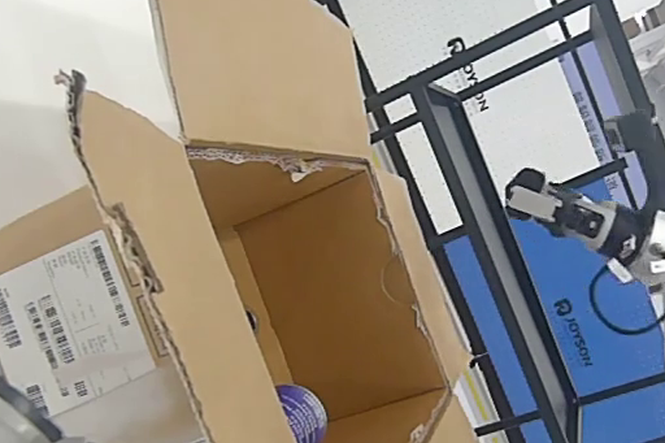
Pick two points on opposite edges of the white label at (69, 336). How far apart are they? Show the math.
Physical size ≈ 7.6 cm
Edge pixels: (35, 260), (96, 395)
Apparent size = √((96 − 35)² + (395 − 260)²) = 148 px
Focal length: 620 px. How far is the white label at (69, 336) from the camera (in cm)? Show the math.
Depth = focal length × physical size ÷ apparent size = 620 × 7.6 ÷ 148 = 31.8 cm
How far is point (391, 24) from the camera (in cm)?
322.3
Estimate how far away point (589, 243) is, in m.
0.634
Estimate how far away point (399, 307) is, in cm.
59.5
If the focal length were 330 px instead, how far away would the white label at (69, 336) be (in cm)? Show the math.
Depth = focal length × physical size ÷ apparent size = 330 × 7.6 ÷ 148 = 16.9 cm
